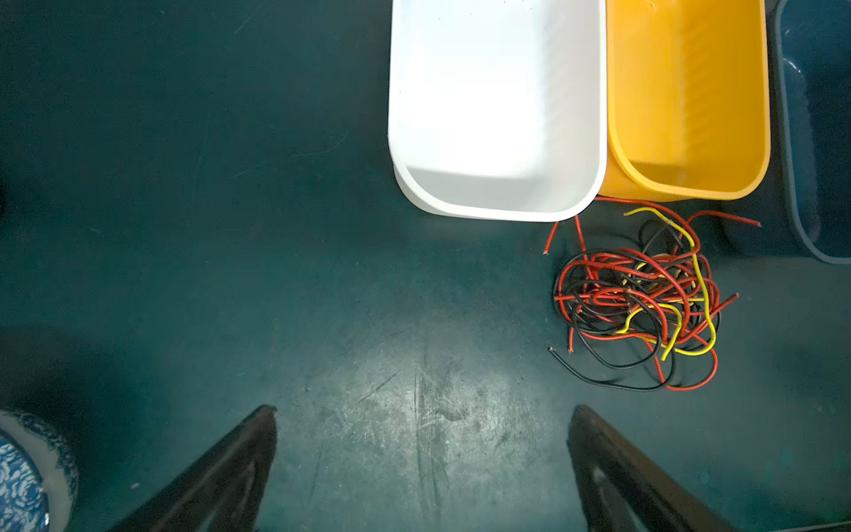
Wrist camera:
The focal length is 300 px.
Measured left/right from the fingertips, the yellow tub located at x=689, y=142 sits 11.3 inches to the right.
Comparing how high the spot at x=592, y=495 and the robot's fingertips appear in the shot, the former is lower.
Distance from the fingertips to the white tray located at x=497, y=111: 10.5 inches.
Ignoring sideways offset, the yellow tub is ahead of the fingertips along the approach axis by 10.3 inches.
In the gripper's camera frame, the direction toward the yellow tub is up.
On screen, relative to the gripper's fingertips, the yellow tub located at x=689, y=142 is higher.
